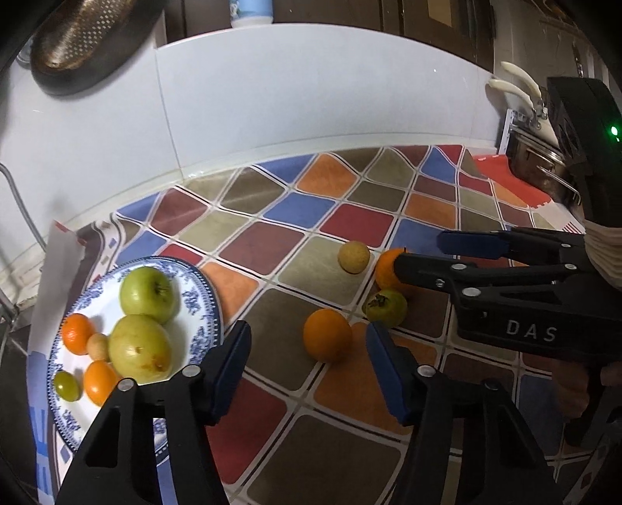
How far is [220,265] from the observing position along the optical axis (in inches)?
8.87

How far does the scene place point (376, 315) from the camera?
0.513ft

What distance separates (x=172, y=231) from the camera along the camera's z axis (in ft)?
0.912

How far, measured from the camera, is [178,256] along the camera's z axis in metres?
0.239

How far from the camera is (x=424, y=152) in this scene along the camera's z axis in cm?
35.6

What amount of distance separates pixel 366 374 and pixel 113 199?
397 millimetres

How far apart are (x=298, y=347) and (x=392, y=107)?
1.288 ft

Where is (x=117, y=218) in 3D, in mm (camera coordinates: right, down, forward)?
(-273, -65, 257)

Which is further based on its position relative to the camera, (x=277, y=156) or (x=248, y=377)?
(x=277, y=156)

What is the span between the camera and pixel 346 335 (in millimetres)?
144

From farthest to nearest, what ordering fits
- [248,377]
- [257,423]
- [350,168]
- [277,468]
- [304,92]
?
[350,168], [304,92], [248,377], [257,423], [277,468]

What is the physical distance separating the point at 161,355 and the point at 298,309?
0.352 feet

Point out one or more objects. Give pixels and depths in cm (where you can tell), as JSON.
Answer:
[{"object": "blue-and-white plate", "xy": [207, 301], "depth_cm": 17.8}, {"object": "bigger stemmed orange", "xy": [390, 267]}, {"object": "small yellow fruit", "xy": [353, 256], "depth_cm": 19.6}, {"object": "green fruit", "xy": [385, 307], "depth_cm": 15.4}, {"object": "small orange", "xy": [327, 335], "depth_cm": 14.0}]

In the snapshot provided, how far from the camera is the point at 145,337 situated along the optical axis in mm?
119

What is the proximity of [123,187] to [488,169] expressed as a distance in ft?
2.274

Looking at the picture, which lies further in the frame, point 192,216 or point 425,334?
point 192,216

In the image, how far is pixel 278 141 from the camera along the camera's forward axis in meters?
0.316

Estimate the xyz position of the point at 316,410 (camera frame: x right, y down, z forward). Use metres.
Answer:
(0.005, 0.090, 0.128)
